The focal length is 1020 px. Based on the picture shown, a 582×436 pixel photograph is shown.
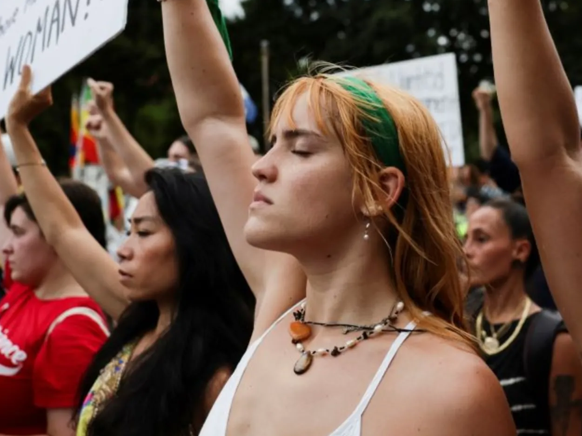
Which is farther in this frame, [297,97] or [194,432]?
[194,432]

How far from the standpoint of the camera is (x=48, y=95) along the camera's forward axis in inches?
131

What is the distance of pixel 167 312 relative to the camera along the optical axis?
117 inches

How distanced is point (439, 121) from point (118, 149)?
385cm

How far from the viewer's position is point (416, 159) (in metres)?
2.05

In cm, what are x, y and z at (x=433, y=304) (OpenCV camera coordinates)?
(29, 18, 206)

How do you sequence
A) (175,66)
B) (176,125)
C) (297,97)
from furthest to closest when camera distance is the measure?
(176,125) > (175,66) > (297,97)

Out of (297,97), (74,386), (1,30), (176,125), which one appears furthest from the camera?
(176,125)

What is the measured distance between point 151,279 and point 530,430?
149cm

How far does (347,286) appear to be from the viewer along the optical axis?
201cm

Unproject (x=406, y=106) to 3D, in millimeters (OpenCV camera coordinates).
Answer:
(238, -230, 2087)

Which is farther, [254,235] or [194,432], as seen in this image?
[194,432]

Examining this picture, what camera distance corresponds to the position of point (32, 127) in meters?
30.7

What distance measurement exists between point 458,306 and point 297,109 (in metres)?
0.51

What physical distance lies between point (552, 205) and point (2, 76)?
2.38 meters

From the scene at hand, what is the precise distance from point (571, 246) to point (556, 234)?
35mm

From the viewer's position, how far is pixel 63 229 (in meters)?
3.39

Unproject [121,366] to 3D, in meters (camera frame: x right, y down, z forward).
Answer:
(-0.46, 0.40, 2.87)

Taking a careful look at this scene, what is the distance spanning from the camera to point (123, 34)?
31542 mm

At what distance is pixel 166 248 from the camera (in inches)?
116

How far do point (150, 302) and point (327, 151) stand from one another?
3.88 feet

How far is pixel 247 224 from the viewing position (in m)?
2.00

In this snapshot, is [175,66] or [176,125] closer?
[175,66]
